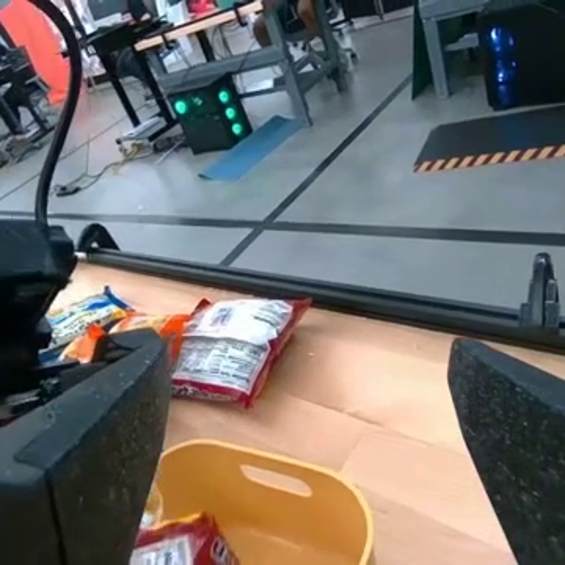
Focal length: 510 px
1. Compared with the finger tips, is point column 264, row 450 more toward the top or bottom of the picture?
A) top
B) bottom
B
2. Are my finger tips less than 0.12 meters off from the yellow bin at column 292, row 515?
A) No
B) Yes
A
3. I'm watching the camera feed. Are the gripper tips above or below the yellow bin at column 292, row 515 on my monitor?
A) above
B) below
A
